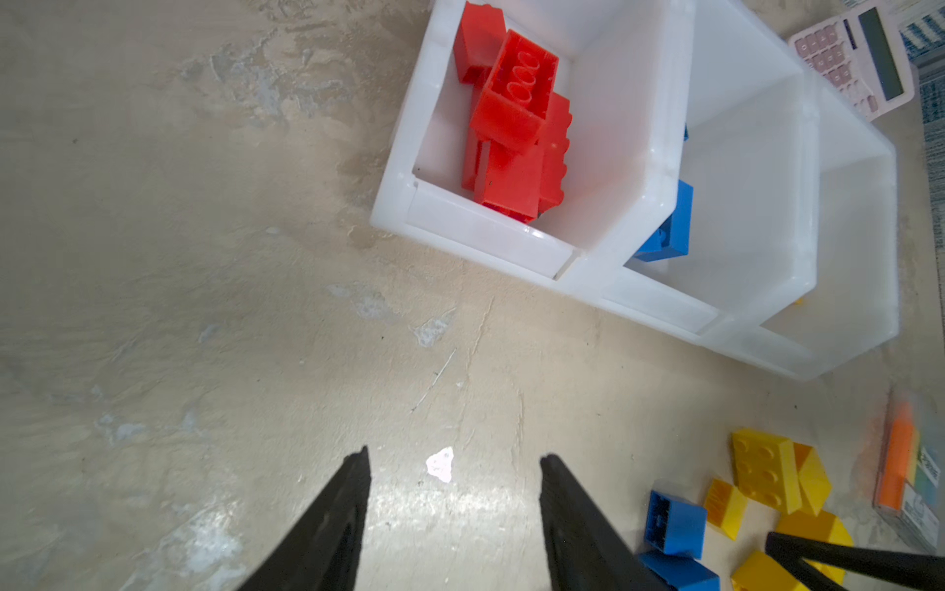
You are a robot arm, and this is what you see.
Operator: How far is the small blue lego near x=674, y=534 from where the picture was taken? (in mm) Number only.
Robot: 225
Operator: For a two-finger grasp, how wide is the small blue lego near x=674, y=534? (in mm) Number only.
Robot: 40
